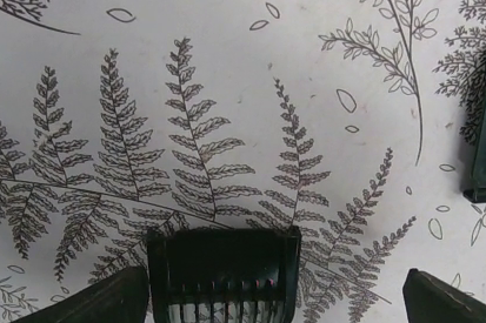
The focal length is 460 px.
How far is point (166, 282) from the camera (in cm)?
14.9
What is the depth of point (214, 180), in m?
0.146
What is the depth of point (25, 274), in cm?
15.2
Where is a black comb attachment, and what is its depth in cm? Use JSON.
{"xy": [222, 282], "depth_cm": 15.1}
